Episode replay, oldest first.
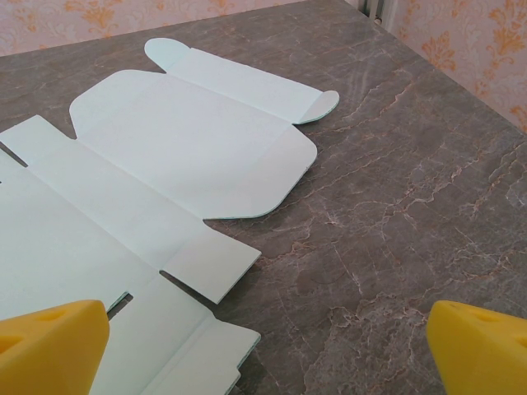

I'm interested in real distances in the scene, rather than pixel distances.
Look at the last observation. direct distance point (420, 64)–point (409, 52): 2.4 cm
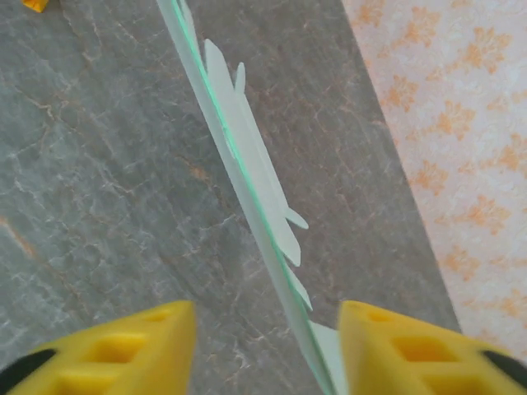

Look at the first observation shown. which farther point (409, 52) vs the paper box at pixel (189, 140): point (409, 52)
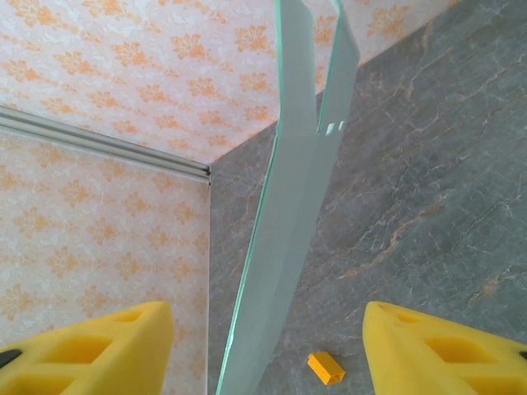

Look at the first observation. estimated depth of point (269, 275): 17.5 cm
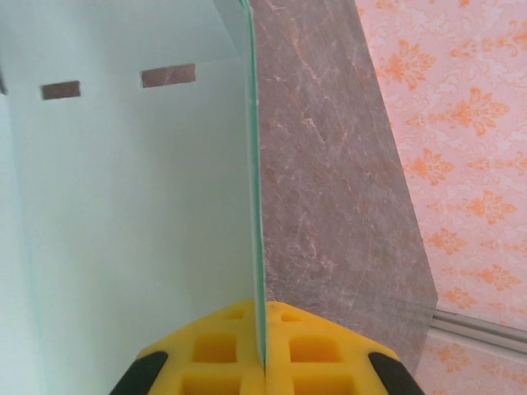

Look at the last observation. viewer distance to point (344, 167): 33.9 cm
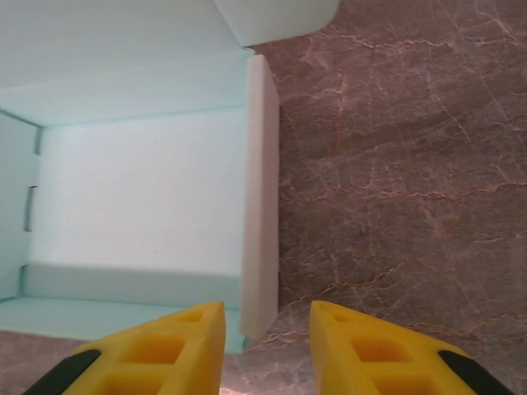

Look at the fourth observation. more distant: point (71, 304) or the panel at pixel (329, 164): the panel at pixel (329, 164)
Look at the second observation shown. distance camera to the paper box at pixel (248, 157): 39.2 cm
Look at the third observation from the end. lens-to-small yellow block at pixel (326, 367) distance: 41.8 cm
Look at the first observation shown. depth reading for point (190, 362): 14.8 cm
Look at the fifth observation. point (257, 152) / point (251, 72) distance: 3.0 cm
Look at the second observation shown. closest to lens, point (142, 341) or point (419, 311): point (142, 341)
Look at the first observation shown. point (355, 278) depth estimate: 17.1 cm
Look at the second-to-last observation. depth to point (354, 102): 35.2 cm
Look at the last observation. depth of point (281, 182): 15.2 cm
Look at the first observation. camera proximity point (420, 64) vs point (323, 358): point (323, 358)
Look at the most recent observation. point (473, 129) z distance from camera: 13.4 cm
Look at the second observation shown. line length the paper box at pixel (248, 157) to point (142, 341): 33.3 cm
